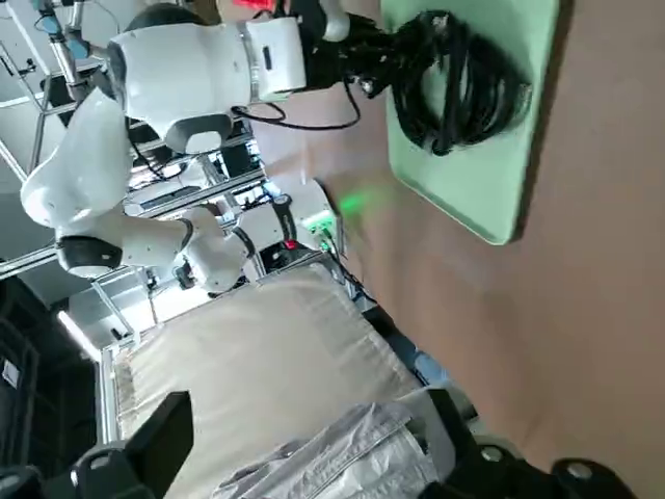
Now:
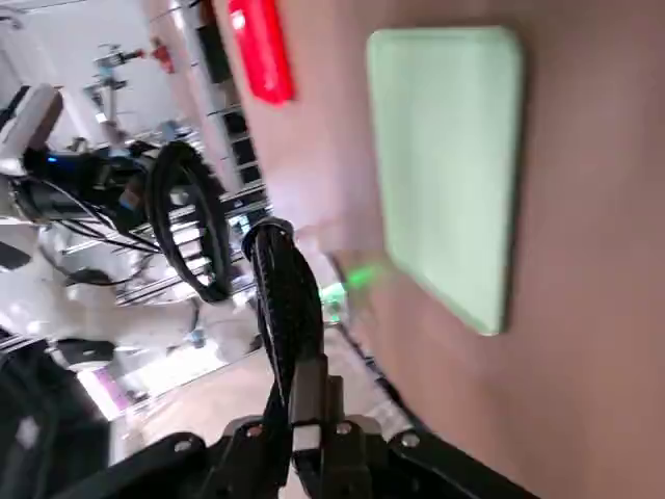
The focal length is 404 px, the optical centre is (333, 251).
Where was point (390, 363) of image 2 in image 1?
[382, 290]
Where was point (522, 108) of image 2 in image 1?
out of view
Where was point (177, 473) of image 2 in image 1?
on the gripper
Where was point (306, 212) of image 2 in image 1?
[293, 136]
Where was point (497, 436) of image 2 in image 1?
[495, 349]
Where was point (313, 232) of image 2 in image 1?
[300, 158]
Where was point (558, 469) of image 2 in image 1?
[559, 374]
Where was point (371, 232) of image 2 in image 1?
[369, 148]
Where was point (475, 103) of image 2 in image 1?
out of view
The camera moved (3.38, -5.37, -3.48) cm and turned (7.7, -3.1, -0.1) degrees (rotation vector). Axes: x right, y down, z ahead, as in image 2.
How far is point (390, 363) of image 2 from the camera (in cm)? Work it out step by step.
Match in image 1: (382, 290)
Lens distortion: small
With the camera's turn undone = (382, 290) rotated by (-7.7, 3.1, 0.1) degrees = (406, 347)
Disparity in x = 406 - 390 = 16 px
Pixels from centre = 406 - 333 = 73 px
Depth = (focal length × move right - pixels from centre × move ahead) / disparity = (404 × 3.38 - 73 × (-3.48)) / 16 = (1365.52 - (-254.04)) / 16 = 1619.56 / 16 = 101.2 cm
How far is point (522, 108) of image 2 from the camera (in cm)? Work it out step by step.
Match in image 1: out of view, so can't triangulate
Estimated depth ≈ 37.3 cm
